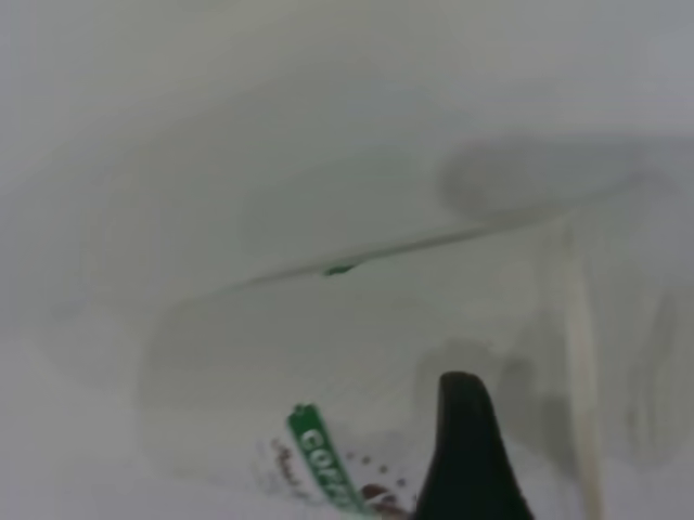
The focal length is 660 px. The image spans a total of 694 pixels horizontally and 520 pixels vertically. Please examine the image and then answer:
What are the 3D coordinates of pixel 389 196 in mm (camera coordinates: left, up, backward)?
(-13, 26, -237)

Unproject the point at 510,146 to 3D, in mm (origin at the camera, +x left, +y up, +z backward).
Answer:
(-53, 41, -227)

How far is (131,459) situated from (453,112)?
18.5 centimetres

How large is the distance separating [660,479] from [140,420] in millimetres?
192

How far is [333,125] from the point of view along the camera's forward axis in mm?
241

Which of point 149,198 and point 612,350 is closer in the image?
point 612,350

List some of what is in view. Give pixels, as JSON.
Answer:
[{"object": "cup", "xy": [358, 358]}]

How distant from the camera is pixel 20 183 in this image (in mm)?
275

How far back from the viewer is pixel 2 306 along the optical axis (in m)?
0.280

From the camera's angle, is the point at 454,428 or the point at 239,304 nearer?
the point at 454,428

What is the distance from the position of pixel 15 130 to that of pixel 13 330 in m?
0.083

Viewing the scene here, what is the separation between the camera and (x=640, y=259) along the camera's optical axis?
21.9 cm

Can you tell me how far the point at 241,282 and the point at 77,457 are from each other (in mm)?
103

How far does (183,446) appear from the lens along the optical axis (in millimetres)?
263

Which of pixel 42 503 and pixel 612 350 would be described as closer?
pixel 612 350

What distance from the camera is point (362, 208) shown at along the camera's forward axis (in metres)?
0.240

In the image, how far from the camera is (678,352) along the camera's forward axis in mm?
218

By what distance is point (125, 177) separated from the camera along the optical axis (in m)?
0.264
